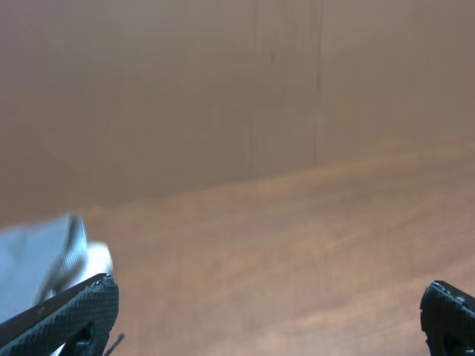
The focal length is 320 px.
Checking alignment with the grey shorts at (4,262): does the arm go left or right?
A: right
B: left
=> B
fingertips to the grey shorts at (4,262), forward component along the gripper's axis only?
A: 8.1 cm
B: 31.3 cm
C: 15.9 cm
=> C
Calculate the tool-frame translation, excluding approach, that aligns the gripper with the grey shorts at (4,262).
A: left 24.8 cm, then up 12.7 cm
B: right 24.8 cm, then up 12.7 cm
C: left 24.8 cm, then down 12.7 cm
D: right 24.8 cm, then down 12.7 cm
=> C
